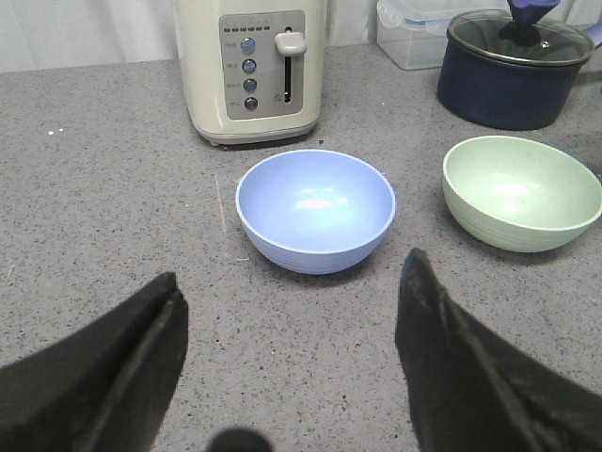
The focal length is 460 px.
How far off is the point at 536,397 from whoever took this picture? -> roughly 0.068 m
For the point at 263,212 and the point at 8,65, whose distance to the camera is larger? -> the point at 8,65
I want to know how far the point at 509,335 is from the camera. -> roughly 0.349 m
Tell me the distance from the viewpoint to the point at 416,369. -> roughly 0.103 m
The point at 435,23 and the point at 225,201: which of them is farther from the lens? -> the point at 435,23
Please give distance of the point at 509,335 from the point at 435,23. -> roughly 0.461 m
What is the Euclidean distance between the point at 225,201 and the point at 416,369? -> roughly 0.375 m
